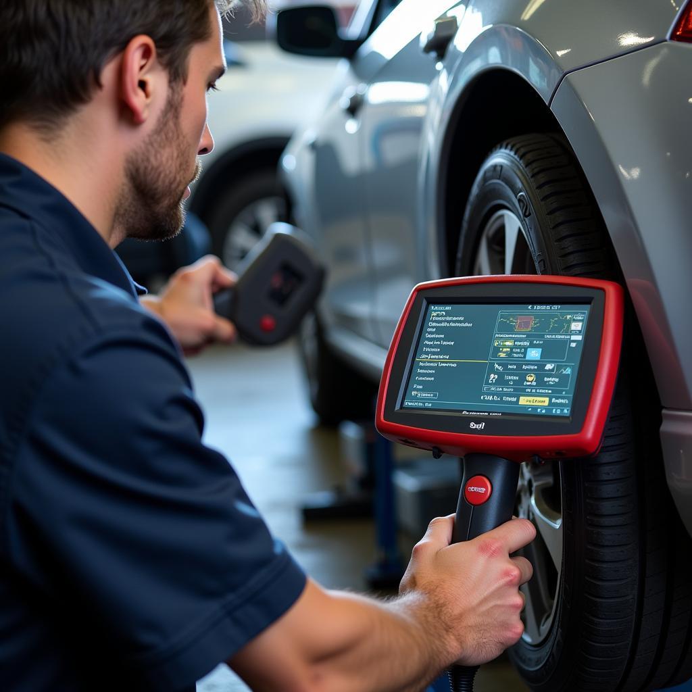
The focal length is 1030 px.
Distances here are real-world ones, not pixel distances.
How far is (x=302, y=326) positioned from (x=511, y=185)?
2.49 metres

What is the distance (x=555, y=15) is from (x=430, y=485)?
5.08 ft

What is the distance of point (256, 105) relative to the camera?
540 centimetres

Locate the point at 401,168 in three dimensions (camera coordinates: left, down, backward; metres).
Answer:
(-0.10, -0.33, -1.89)

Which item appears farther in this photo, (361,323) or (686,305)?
(361,323)

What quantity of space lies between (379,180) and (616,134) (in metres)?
1.01

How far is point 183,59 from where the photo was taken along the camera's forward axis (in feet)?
3.20

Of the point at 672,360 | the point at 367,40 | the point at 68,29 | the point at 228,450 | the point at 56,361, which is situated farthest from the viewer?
the point at 228,450

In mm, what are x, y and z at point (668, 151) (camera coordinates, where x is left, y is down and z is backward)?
(-330, -200, -1052)

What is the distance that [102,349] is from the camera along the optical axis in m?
0.76

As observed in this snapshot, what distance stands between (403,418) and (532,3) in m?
0.54

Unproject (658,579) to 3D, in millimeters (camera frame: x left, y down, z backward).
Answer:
(-366, 273, -1203)

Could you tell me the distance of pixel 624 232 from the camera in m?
1.09

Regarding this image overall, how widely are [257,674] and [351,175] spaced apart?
64.7 inches

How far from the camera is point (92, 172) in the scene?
0.93 metres

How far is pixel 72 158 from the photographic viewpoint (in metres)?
0.92

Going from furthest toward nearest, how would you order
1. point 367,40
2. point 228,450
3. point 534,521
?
point 228,450
point 367,40
point 534,521

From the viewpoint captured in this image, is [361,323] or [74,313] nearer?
[74,313]

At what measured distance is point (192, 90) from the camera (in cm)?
101

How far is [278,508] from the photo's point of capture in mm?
2994

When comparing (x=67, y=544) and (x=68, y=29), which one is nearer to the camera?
(x=67, y=544)

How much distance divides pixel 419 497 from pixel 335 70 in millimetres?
3399

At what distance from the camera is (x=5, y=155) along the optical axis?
0.89 meters
